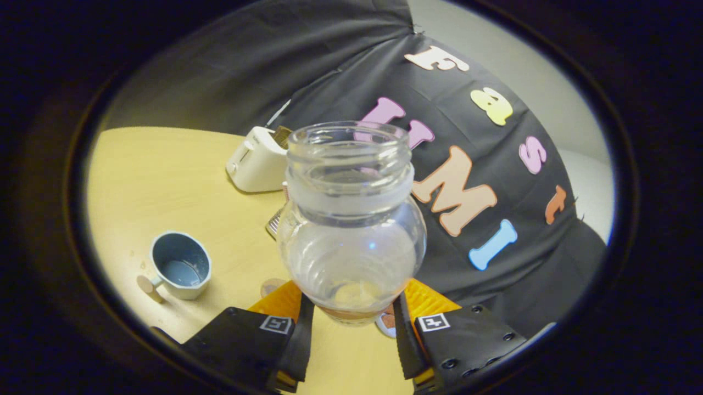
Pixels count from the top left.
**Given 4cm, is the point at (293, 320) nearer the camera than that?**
No

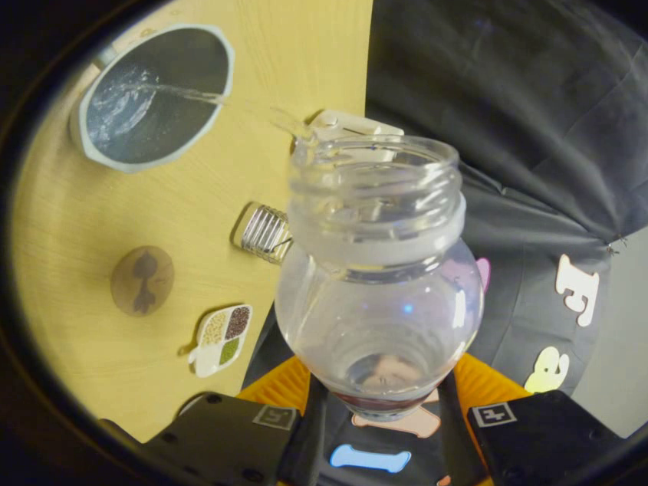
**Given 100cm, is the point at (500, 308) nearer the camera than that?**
Yes

